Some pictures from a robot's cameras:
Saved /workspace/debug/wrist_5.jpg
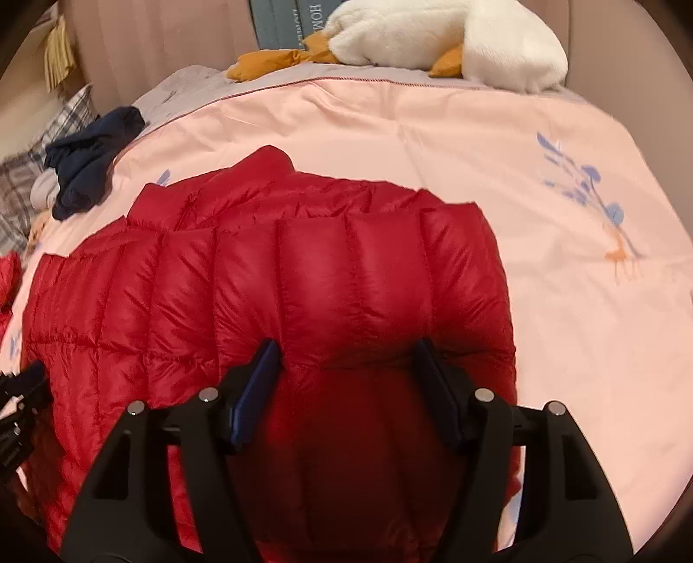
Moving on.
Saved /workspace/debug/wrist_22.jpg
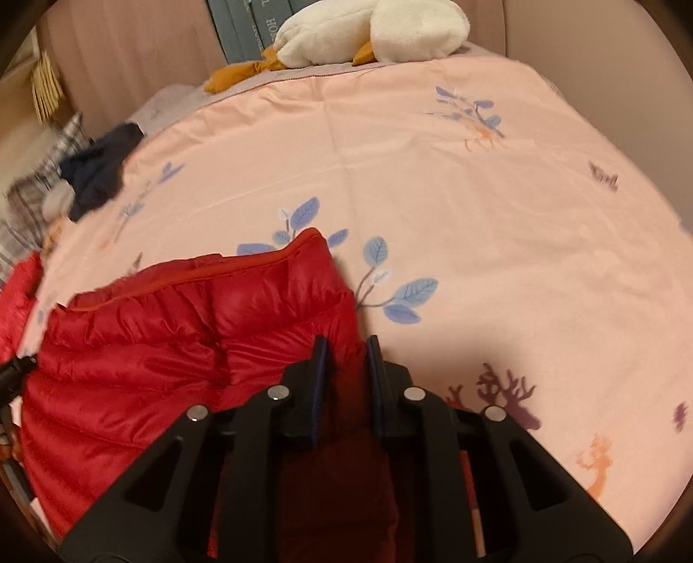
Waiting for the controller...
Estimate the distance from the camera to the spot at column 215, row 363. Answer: 0.127 m
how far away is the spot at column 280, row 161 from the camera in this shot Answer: 0.315 m
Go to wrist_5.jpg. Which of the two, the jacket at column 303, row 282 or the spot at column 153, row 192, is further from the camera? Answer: The spot at column 153, row 192
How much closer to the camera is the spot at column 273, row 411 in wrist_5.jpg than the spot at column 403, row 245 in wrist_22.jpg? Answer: 0.105 m
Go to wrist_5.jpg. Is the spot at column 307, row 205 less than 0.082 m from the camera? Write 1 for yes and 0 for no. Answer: 0
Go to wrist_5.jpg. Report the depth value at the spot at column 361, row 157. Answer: 0.258 m
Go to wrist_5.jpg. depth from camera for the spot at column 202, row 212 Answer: 0.197 m
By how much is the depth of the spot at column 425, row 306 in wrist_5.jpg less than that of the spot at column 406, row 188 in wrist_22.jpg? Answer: 0.134 m
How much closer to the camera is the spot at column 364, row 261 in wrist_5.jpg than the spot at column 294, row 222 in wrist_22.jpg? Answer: 0.127 m
